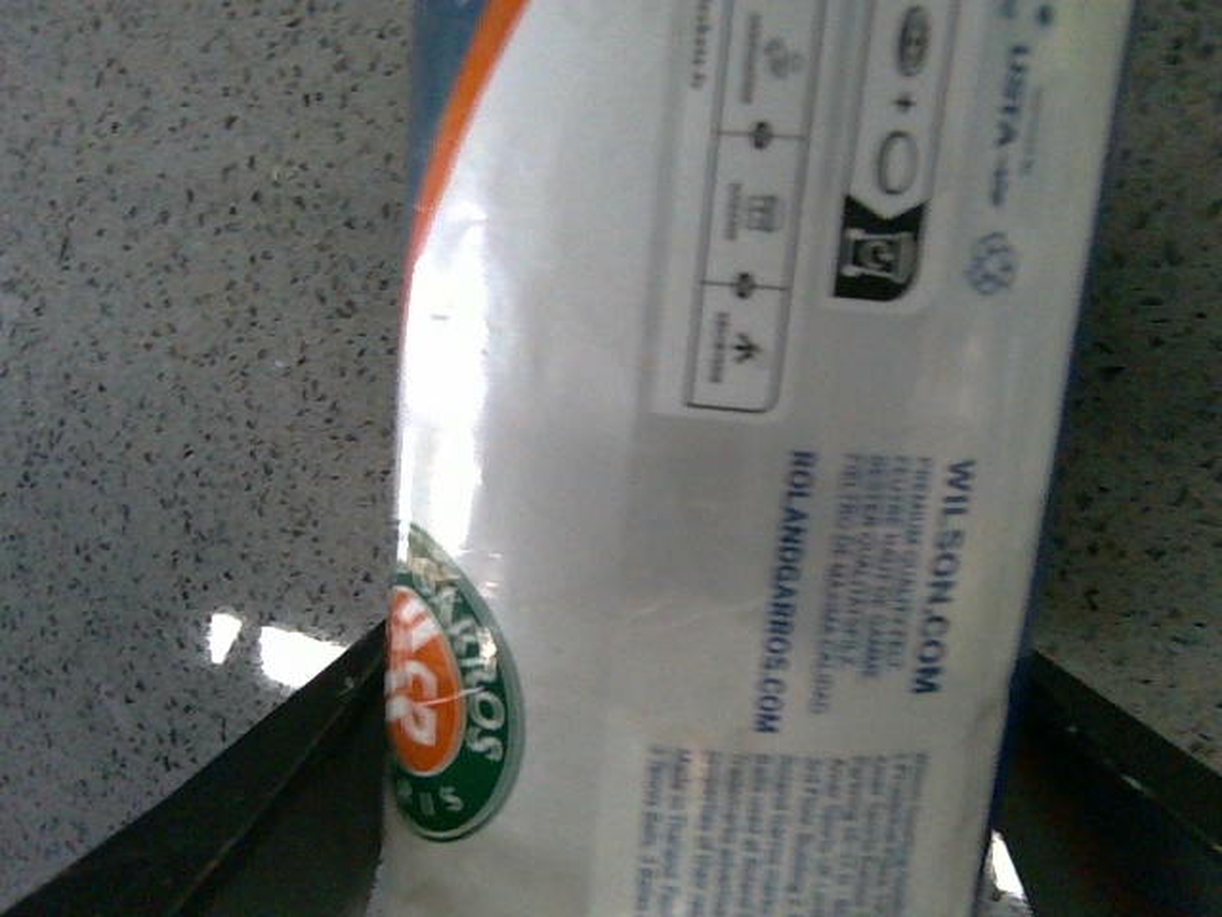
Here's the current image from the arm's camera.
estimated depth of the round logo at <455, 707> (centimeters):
7.3
